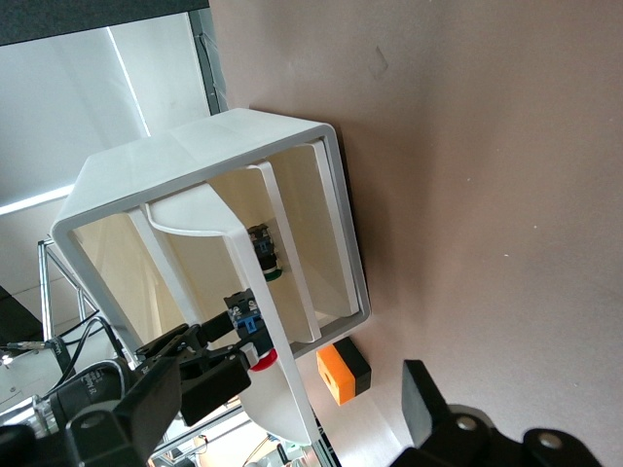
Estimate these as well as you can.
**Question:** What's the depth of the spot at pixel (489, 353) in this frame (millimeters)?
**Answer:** 324 millimeters

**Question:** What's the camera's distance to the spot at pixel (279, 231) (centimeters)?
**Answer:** 42.3 centimeters

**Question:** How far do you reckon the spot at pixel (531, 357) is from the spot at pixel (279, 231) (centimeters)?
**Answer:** 26.5 centimeters

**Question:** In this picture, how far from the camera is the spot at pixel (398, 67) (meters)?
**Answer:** 0.293 meters

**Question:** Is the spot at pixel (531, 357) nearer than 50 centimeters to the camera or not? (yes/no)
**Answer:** Yes

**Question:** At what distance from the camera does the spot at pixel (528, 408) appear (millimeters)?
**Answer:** 304 millimeters

